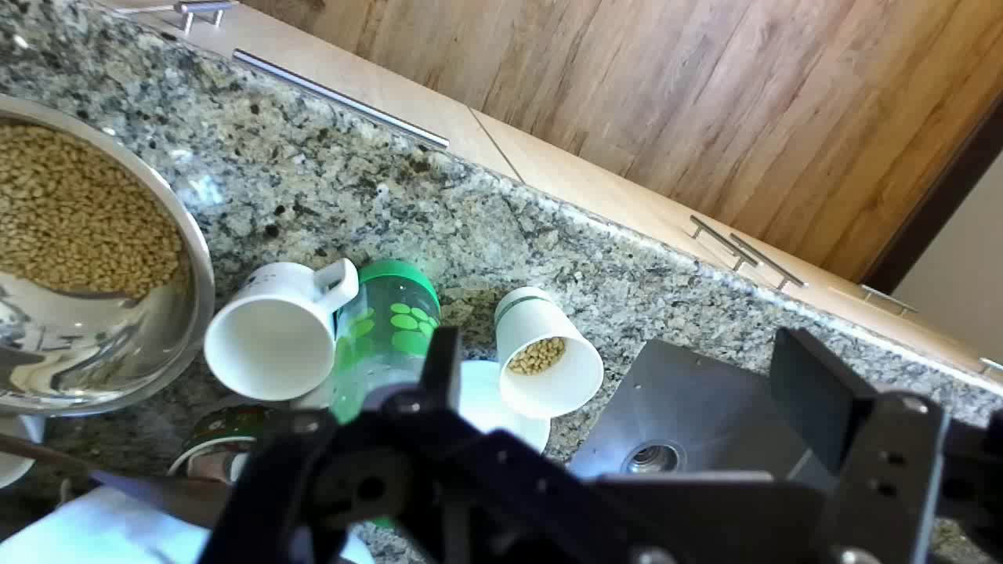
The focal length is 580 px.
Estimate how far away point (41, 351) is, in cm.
43.3
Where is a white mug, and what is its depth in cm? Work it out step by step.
Position in the image: (269, 334)
Endpoints: (253, 397), (298, 264)
Size in the image = sqrt((298 - 253)**2 + (397 - 264)**2) = 140 px
True size ~ 11.5 cm
Distance from the camera = focal length * true size / size in the image = 580 * 11.5 / 140 = 47.6 cm
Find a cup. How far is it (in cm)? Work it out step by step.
Position in the image: (544, 394)
Endpoints: (495, 310), (578, 407)
Size in the image = sqrt((578 - 495)**2 + (407 - 310)**2) = 128 px
True size ~ 12.0 cm
Distance from the camera = focal length * true size / size in the image = 580 * 12.0 / 128 = 54.4 cm
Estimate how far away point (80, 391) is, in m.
0.450
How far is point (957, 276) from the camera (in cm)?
161.7
